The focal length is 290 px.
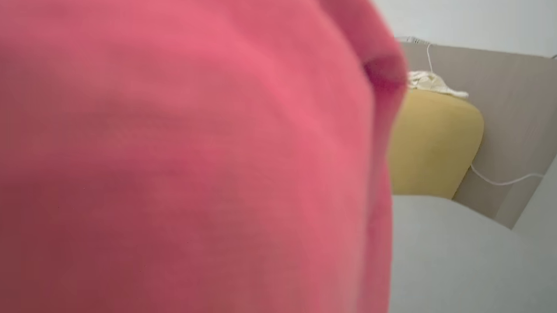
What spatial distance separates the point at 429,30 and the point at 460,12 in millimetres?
167

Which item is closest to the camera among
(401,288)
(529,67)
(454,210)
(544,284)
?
(401,288)

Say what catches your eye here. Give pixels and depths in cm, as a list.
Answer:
- yellow cushion (431,141): 108.1 cm
- seat (484,275): 58.0 cm

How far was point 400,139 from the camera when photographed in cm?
113.3

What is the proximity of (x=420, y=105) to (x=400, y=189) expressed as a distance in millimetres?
314

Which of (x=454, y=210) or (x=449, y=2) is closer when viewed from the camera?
(x=454, y=210)

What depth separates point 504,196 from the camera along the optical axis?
1.10 metres

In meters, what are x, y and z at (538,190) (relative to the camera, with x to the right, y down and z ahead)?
(0.933, 0.122, 1.142)

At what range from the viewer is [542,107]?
1011mm

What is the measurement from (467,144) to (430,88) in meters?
0.26

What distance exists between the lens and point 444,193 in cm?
115.3

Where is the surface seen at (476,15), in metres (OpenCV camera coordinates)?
(0.999, -0.714, 1.511)

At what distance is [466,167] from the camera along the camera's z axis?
1.15 metres

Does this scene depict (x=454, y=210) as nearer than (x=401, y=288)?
No

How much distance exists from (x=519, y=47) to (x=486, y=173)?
676 mm

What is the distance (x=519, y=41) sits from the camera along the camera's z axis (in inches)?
54.01

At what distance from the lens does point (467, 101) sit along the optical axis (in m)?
1.19

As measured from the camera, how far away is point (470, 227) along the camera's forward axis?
802 millimetres
